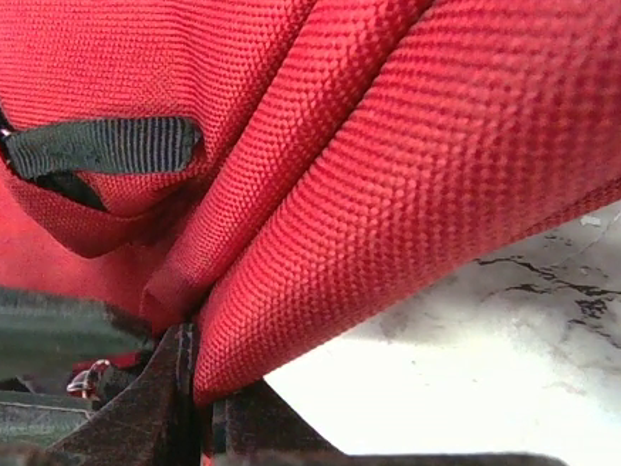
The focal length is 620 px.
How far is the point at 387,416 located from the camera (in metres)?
0.19

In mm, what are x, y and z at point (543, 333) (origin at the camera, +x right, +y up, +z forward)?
(51, -22, 142)

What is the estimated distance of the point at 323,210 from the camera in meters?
0.09

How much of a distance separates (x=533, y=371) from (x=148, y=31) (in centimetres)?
11.1

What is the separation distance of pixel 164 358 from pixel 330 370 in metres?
0.10

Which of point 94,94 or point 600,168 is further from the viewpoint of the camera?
point 94,94

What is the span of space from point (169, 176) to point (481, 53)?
0.236 feet

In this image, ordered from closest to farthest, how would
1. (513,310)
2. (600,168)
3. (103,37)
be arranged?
1. (600,168)
2. (103,37)
3. (513,310)

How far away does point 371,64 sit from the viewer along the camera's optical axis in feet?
0.26

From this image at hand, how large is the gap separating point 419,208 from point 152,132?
0.207 feet

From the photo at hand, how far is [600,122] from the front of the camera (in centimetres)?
6.5

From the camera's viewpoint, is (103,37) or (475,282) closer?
(103,37)

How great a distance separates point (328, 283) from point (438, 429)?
101mm

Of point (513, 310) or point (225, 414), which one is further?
point (513, 310)

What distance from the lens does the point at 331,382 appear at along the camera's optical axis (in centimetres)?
20.3

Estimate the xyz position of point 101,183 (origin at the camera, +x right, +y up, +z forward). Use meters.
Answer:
(-0.047, 0.011, 0.135)

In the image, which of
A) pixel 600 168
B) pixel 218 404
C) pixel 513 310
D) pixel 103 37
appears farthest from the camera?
pixel 513 310

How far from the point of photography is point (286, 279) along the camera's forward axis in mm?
92

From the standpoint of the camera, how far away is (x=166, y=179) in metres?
0.12

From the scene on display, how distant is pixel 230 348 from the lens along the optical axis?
0.334 ft

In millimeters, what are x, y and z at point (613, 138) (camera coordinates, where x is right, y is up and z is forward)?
(30, 9, 67)

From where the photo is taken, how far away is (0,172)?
0.453ft

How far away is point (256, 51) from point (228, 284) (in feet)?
0.13
